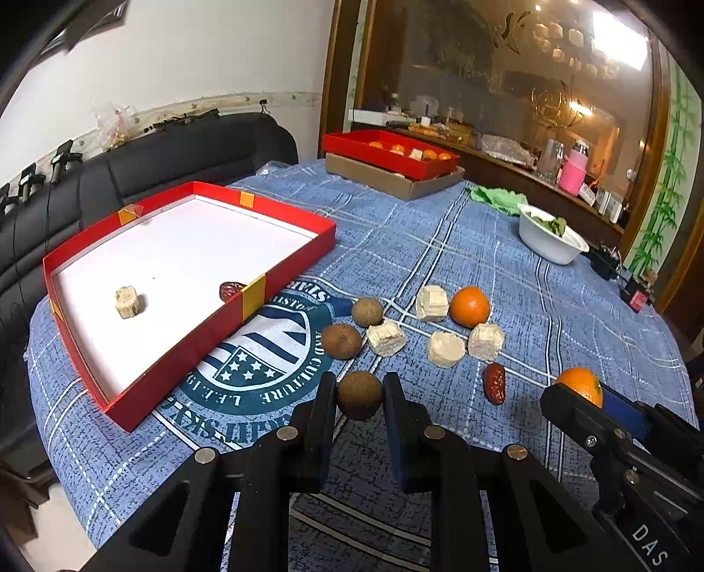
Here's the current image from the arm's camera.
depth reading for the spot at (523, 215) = 36 centimeters
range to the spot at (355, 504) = 11 centimeters
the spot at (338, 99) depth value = 112 centimeters
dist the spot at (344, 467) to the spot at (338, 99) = 158 centimeters
